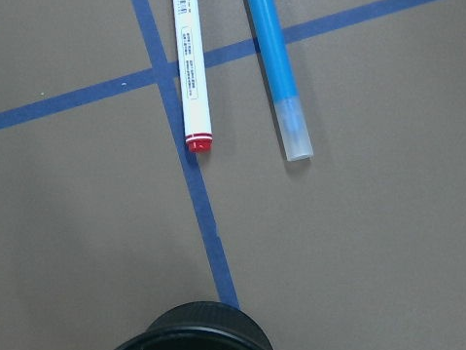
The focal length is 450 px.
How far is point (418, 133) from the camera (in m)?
0.27
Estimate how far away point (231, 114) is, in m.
0.28
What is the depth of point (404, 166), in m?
0.27
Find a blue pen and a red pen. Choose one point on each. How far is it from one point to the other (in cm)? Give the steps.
Blue pen: at (294, 132), depth ≈ 26.2 cm
Red pen: at (197, 119), depth ≈ 26.0 cm
Difference across the image ≈ 5.7 cm
Depth difference = 26.2 − 26.0 = 0.2 cm
Distance = √(difference across the image² + depth difference²) = √(5.7² + 0.2²) = 5.7 cm
